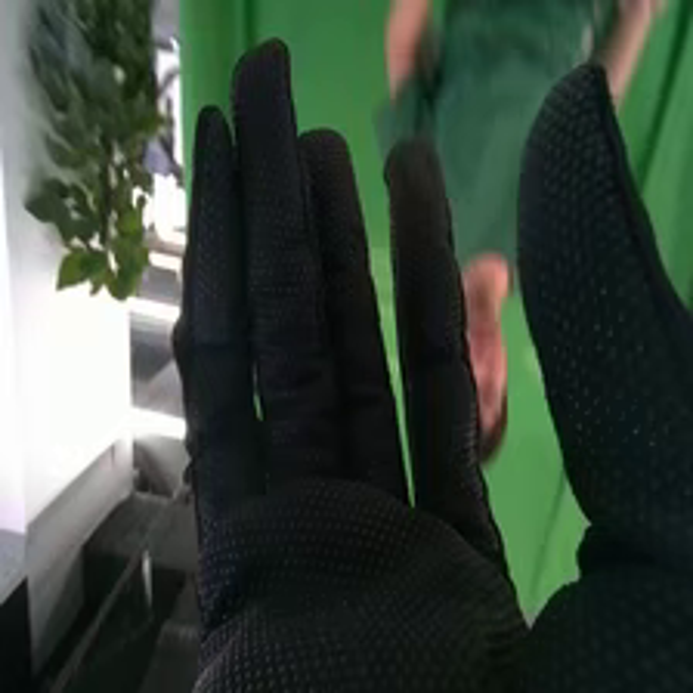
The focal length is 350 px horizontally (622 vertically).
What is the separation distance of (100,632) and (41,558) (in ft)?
1.748

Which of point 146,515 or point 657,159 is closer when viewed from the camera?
point 657,159

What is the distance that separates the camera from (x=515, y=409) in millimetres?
1192

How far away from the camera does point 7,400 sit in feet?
7.037

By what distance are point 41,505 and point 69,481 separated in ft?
0.773

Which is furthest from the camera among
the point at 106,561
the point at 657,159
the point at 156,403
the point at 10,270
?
the point at 156,403

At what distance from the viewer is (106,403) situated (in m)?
3.007

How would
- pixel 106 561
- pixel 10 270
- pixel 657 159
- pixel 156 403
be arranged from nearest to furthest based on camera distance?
pixel 657 159, pixel 10 270, pixel 106 561, pixel 156 403

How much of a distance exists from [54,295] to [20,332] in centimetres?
27.0

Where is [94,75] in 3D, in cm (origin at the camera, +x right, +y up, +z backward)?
(-163.1, 96.4, -220.8)

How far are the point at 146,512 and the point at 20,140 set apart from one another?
1.860 m

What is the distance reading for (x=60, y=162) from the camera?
7.338ft

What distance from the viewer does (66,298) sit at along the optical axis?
8.162 ft

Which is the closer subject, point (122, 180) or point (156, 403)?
point (122, 180)

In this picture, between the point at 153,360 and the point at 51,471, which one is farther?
the point at 153,360

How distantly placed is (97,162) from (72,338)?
0.800m

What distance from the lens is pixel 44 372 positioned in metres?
2.353

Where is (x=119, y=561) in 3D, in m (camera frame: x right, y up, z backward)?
(-1.833, -0.971, -2.751)

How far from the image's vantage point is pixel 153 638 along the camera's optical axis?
2.370 m

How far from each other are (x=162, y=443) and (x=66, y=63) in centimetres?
205.3

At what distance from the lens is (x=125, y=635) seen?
234.4 centimetres

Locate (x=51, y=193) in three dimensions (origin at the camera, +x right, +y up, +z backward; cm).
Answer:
(-191.5, 54.4, -221.9)

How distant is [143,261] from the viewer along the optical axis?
8.310ft
